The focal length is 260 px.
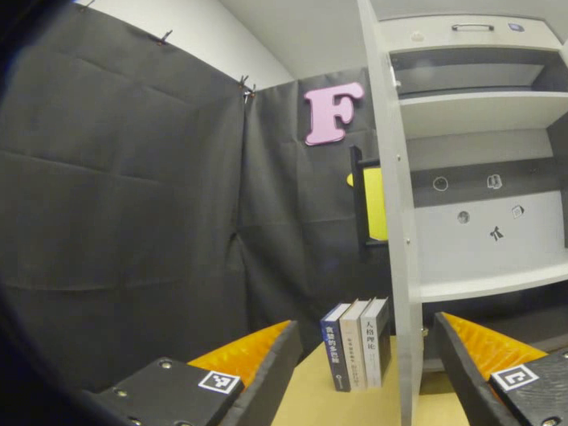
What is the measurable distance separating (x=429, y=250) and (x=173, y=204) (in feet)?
1.334

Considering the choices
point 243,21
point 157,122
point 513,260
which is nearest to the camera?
point 513,260

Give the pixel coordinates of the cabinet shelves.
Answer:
(509, 278)

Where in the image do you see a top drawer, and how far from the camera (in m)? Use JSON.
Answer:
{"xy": [473, 29], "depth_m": 0.161}

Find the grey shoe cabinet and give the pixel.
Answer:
[493, 112]

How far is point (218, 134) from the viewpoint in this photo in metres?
0.478

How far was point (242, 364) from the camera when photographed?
0.318 ft

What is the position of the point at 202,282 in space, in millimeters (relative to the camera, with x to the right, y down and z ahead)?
(-155, 141, 443)

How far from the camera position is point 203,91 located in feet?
1.493

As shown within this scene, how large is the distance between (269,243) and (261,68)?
2.664 feet

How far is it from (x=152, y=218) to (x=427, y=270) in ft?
1.413

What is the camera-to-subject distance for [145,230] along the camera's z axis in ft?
1.245

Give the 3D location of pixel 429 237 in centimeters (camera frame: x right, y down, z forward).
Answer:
(19.2, 4.1, 30.3)

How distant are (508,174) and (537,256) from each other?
6.15 inches

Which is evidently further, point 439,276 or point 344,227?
point 344,227

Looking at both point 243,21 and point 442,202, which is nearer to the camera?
point 442,202

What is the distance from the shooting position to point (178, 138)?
41.8cm

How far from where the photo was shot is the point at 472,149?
26.7 cm

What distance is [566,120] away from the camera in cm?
15.8

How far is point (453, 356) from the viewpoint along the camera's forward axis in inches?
3.16
